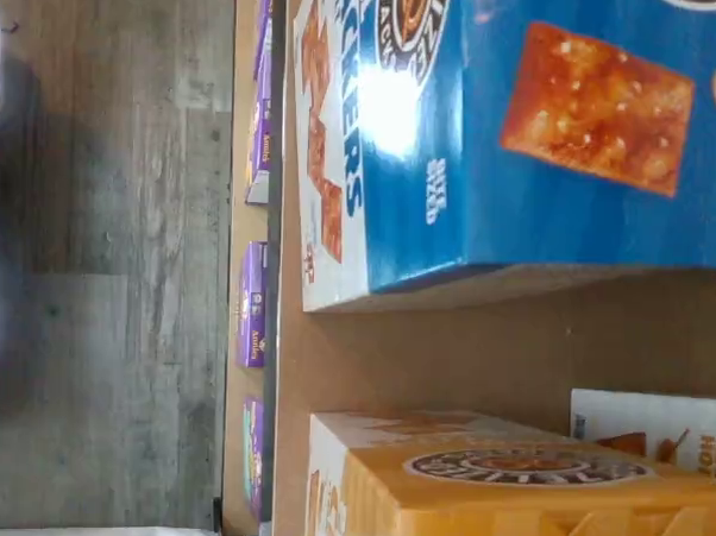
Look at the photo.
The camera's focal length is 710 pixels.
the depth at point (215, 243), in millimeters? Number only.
1044
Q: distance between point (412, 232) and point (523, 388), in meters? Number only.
0.212
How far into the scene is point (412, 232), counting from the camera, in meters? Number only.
0.163
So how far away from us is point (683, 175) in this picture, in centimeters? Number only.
13.3
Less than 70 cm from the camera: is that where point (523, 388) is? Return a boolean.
true
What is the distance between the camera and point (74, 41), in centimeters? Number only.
103.7
